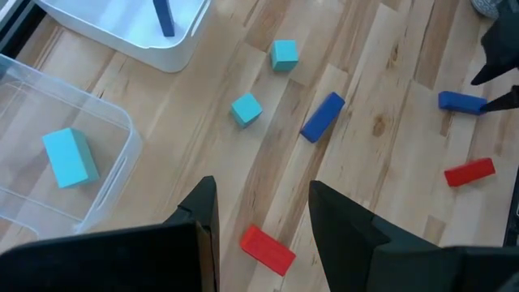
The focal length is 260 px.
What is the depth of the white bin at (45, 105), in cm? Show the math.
Actual size ~ 16.6 cm
Edges: (15, 222), (76, 89)
Apparent size = sqrt((76 - 15)**2 + (222 - 89)**2) = 146 px
Depth = focal length * actual size / apparent size = 260 * 16.6 / 146 = 29.6 cm
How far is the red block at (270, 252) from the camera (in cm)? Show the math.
Actual size ~ 6.5 cm
Edges: (244, 234), (288, 265)
Apparent size = sqrt((288 - 244)**2 + (265 - 234)**2) = 54 px
Depth = focal length * actual size / apparent size = 260 * 6.5 / 54 = 31.3 cm
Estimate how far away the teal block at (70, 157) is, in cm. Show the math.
Actual size ~ 6.2 cm
Edges: (60, 129), (79, 183)
Apparent size = sqrt((79 - 60)**2 + (183 - 129)**2) = 57 px
Depth = focal length * actual size / apparent size = 260 * 6.2 / 57 = 28.3 cm
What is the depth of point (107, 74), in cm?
33.5
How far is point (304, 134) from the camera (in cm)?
36.4
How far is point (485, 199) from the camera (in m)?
0.41
